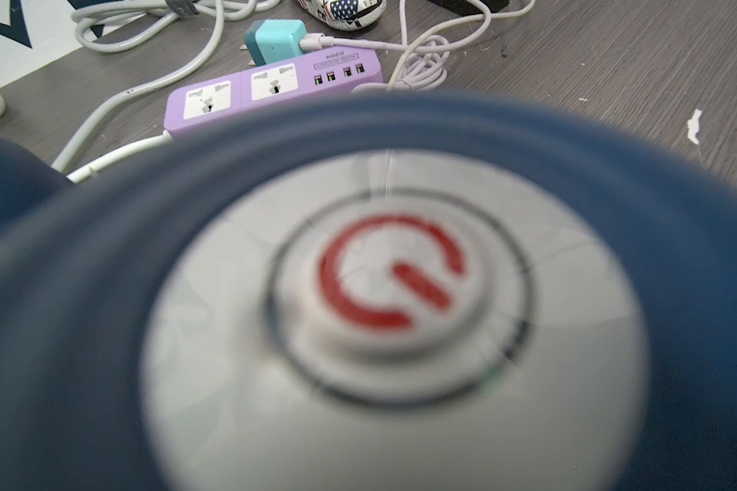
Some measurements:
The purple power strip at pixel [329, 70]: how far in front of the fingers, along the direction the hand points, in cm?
20.5cm
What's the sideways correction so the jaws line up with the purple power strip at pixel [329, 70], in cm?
Left: 4.8cm
